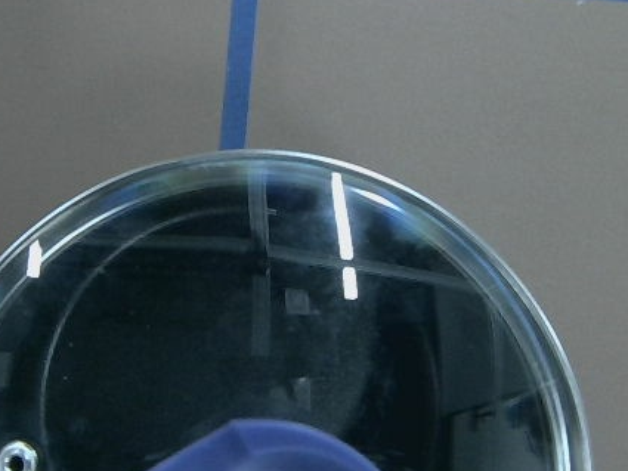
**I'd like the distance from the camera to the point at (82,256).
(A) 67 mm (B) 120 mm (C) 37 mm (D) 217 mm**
(D)

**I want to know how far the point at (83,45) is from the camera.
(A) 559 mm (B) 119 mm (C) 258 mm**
(C)

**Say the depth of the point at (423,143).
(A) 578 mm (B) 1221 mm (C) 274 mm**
(C)

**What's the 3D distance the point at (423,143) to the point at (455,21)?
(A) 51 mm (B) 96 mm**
(A)

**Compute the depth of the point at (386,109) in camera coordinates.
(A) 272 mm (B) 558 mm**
(A)

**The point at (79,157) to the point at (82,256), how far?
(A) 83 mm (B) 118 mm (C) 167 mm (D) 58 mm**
(D)

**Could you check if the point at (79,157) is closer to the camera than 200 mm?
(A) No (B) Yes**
(A)

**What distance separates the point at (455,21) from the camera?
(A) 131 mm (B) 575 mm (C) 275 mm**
(C)

